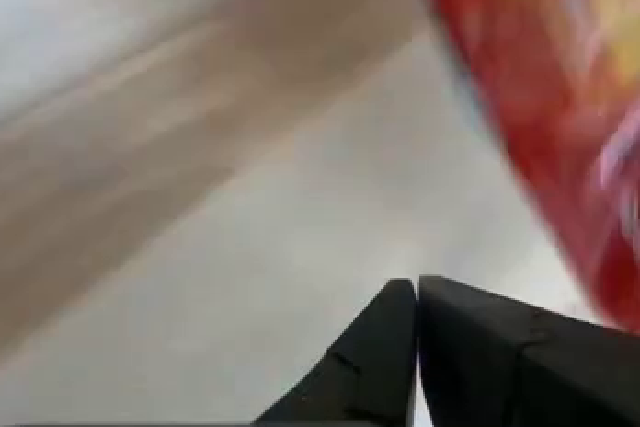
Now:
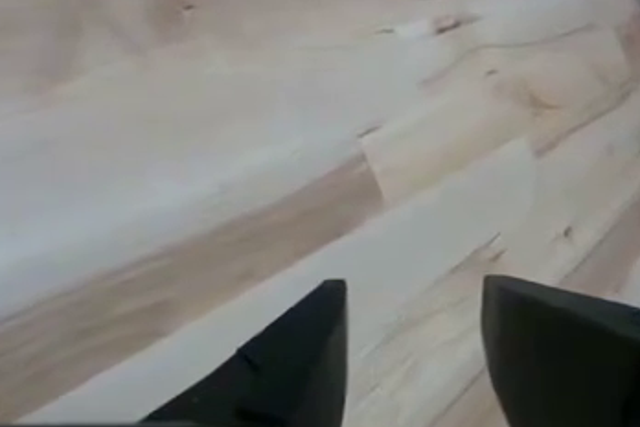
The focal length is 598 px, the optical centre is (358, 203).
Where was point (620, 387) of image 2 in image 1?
on the gripper
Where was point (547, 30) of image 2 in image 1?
out of view
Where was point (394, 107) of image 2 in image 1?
out of view
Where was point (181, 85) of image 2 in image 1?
out of view
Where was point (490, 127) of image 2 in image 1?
out of view
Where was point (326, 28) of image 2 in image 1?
out of view
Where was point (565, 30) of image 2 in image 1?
out of view
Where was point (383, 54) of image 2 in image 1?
out of view
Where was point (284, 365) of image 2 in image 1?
on the gripper
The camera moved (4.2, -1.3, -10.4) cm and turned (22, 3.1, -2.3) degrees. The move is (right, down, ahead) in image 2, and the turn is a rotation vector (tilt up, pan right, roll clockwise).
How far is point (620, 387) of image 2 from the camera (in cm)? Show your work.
In image 1: it moves with the camera, so can't triangulate
Estimated depth ≈ 6.4 cm
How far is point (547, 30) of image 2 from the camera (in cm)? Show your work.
In image 1: out of view, so can't triangulate
Estimated depth ≈ 48.0 cm
